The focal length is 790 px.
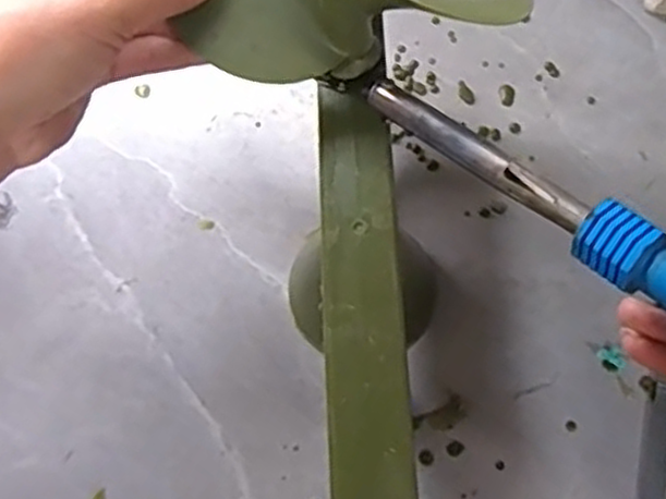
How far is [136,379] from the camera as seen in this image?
419 mm

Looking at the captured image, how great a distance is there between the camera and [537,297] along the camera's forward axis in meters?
0.425

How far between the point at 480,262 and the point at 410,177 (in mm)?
63

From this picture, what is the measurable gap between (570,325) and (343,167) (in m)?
0.157

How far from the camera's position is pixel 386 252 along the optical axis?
340mm

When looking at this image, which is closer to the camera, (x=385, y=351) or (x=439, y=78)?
(x=385, y=351)

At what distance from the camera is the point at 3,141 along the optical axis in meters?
0.292

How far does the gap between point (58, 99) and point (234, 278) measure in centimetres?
16.5

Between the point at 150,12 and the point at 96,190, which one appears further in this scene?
the point at 96,190

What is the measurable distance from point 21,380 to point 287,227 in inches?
6.38

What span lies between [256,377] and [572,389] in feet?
0.535

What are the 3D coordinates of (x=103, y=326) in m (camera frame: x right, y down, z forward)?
(-0.124, 0.041, 0.431)

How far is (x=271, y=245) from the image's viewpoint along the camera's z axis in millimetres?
441

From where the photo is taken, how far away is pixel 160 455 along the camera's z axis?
405 millimetres

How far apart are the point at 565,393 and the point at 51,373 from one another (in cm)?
26.8

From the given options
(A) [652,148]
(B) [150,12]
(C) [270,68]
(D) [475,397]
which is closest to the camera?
(B) [150,12]

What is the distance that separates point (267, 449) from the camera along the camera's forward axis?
0.404m

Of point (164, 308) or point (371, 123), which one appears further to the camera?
point (164, 308)

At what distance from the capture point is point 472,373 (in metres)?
0.412

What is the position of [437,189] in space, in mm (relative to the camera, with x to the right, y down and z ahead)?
(60, -35, 449)

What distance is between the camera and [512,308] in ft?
1.390

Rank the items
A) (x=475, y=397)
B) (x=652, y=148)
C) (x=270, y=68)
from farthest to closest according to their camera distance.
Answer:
(x=652, y=148) > (x=475, y=397) > (x=270, y=68)

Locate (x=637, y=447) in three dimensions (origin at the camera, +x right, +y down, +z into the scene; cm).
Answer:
(15.1, 9.8, 39.3)
